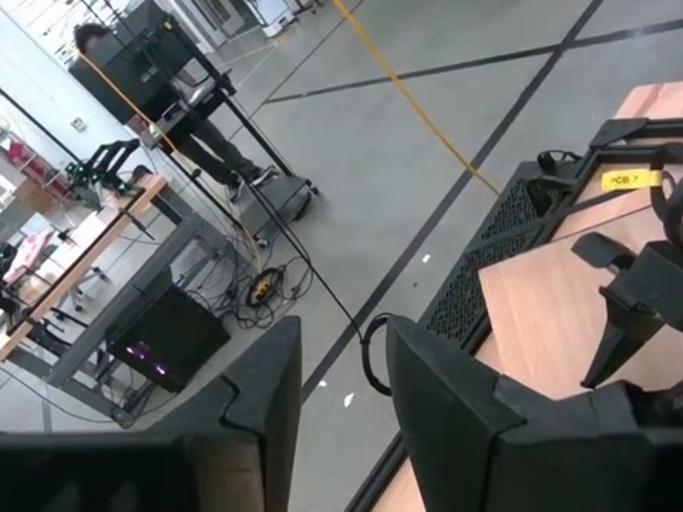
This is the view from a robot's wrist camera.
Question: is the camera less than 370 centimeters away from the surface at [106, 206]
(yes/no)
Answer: Yes.

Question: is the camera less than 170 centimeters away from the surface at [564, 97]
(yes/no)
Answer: No.

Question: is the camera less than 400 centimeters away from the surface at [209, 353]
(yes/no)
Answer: Yes.

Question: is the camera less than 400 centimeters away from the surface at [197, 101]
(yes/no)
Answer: Yes.

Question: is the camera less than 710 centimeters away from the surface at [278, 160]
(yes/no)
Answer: Yes.

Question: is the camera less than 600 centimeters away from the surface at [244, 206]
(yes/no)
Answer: Yes.

